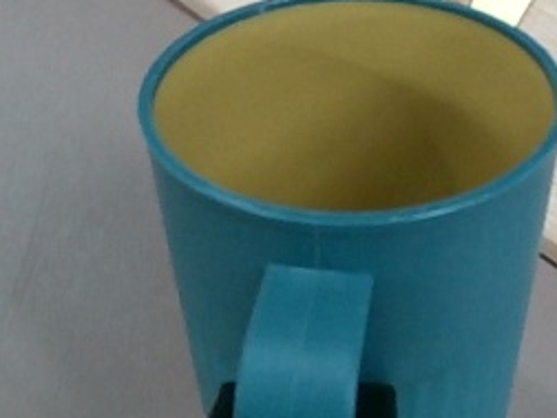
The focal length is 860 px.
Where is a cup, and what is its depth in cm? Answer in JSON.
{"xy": [354, 144], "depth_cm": 20.1}
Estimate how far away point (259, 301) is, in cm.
13.3
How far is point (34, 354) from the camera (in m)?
0.297
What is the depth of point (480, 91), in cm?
18.3
